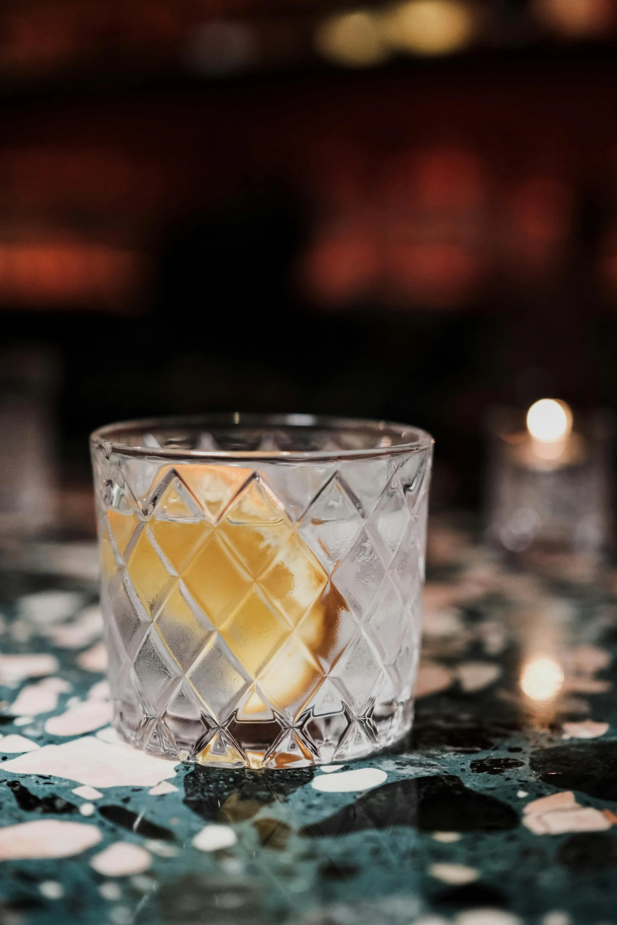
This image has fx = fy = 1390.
the base of glass overall length ... 0.067m
